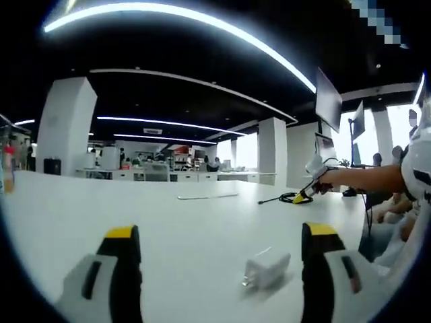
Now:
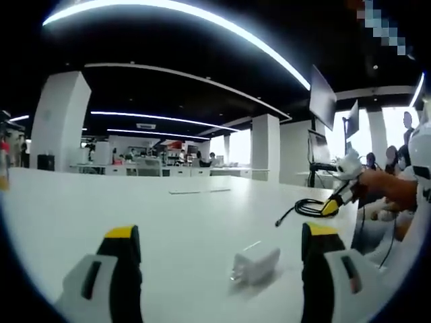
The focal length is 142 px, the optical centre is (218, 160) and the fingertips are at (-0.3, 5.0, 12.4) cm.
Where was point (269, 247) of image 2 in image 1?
[279, 253]
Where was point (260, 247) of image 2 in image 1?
[271, 252]
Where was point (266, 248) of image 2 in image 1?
[277, 253]
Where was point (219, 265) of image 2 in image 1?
[228, 271]
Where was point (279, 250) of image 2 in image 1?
[289, 255]
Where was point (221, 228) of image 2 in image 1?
[231, 234]
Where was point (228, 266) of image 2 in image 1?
[238, 272]
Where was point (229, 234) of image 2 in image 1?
[239, 240]
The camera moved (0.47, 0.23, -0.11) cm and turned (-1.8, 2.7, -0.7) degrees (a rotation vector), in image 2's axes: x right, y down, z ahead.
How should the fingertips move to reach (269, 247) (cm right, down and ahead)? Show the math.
In image 1: (279, 253)
Lens distortion: too large to triangulate
Depth ≈ 13.4 cm
Right of the camera ≈ 5.9 cm
Down from the camera ≈ 10.1 cm
From the fingertips = (right, down, depth) − fingertips = (5.9, 10.1, 13.4) − (-0.3, 5.0, 12.4) = (6.2, 5.1, 1.0) cm
Between the fingers? no
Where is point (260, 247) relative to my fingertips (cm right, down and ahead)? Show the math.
In image 1: (271, 252)
Lens distortion: too large to triangulate
Depth ≈ 13.7 cm
Right of the camera ≈ 4.8 cm
Down from the camera ≈ 10.0 cm
From the fingertips = (right, down, depth) − fingertips = (4.8, 10.0, 13.7) − (-0.3, 5.0, 12.4) = (5.1, 5.0, 1.3) cm
Between the fingers? no
